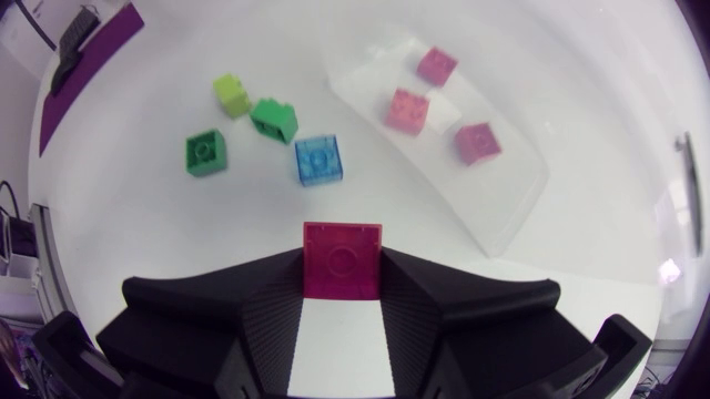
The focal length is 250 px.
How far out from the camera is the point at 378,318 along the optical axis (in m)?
0.173

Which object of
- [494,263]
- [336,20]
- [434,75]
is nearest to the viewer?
[494,263]

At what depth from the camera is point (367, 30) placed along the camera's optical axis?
257mm

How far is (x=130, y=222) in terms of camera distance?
0.184 meters

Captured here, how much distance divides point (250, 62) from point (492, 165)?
0.887ft

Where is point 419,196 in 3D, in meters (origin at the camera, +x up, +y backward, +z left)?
(-0.008, -0.201, -0.062)

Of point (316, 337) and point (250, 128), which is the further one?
point (250, 128)

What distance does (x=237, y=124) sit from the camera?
0.215 m

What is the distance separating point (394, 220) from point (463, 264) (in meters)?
0.071

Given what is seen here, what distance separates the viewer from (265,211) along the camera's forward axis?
0.194 m

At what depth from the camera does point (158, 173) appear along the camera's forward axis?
0.652 feet

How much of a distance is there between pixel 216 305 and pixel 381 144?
0.193m

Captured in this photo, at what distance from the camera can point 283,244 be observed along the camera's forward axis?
0.187 metres

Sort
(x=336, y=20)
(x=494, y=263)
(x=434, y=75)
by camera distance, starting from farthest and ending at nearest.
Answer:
(x=336, y=20) > (x=434, y=75) > (x=494, y=263)

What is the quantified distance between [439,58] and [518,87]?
12.9cm

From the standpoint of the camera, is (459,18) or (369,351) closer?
(369,351)

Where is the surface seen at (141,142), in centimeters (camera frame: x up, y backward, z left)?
(4.9, -20.8, 22.4)

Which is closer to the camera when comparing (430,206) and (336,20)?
(430,206)

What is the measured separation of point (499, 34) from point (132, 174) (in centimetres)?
51.4

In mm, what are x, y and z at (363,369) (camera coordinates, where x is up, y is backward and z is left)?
(-144, -160, -14)

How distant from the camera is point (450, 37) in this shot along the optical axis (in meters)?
0.262

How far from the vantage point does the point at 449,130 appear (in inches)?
8.65

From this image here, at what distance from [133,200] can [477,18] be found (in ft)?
1.669
